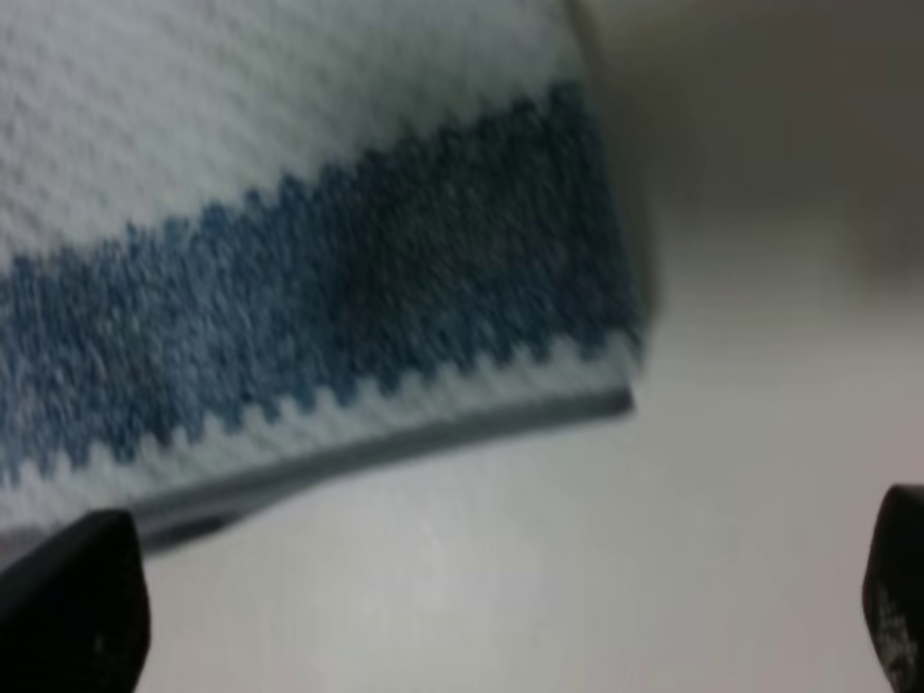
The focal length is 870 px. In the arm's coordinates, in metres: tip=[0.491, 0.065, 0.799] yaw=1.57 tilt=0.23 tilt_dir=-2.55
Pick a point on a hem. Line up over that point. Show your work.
Hem: pixel (404, 439)
Where the gripper would land: (521, 432)
Offset right in the picture ≈ -0.024 m
Offset up in the picture ≈ -0.002 m
Picture right, in the arm's axes = (cos(yaw), sin(yaw)) = (cos(1.57), sin(1.57)) = (0.001, 1.000)
Picture up, in the arm's axes = (-sin(yaw), cos(yaw)) = (-1.000, 0.001)
Move = offset right × picture right + offset up × picture up = -0.024 × (0.001, 1.000) + (-0.002) × (-1.000, 0.001) = (0.002, -0.024) m
Target = tip + move = (0.491, 0.065) + (0.002, -0.024) = (0.493, 0.041) m
Length of the move = √(0.002² + (-0.024)²) = 0.024 m
Lined up before moving (within 0.02 m)? 0.024 ≥ 0.02, so no
